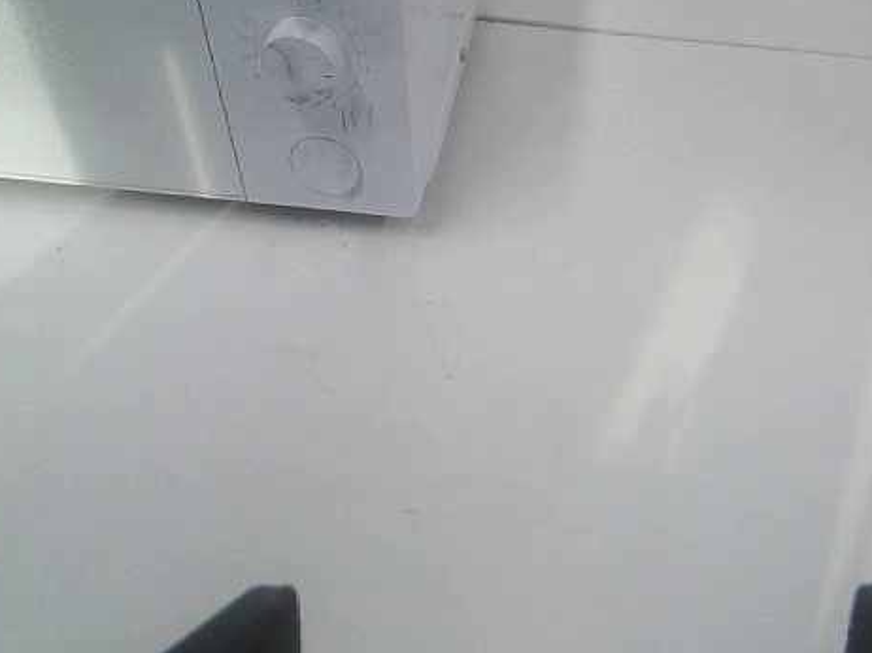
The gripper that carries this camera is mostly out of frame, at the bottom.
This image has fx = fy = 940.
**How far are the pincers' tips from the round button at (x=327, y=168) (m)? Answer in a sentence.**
From the end effector fingertips to the round button at (x=327, y=168) it is 0.423 m.

